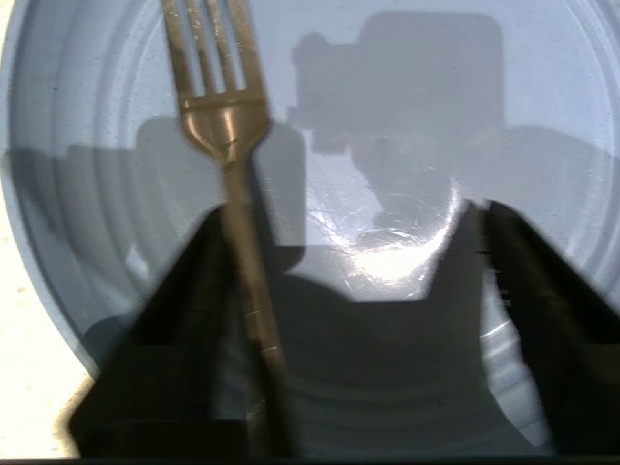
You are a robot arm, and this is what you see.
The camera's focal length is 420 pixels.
[request] Depth reading at the spot at x=308, y=66?
[reply] Approximately 0.135 m.
[request] Point to a light blue plate, then give the depth in m. Don't guess: give unknown if it isn't shown.
[reply] x=559, y=130, 0.131 m
